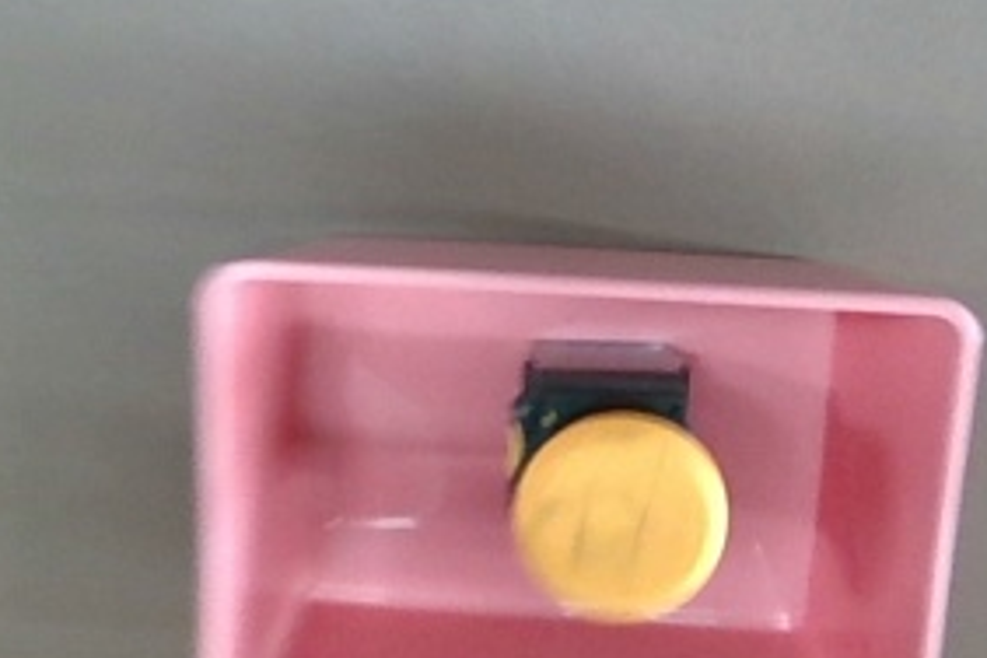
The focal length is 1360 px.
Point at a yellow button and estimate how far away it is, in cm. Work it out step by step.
Position in the image: (624, 502)
Edge pixels: (547, 442), (696, 591)
Apparent size = sqrt((696 - 547)^2 + (591 - 442)^2) = 211 px
Actual size ≈ 3.9 cm
Distance from the camera = focal length * actual size / apparent size = 1360 * 3.9 / 211 = 25.1 cm
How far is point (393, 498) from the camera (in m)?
0.343
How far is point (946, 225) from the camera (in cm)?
32.5
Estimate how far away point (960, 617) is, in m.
0.341
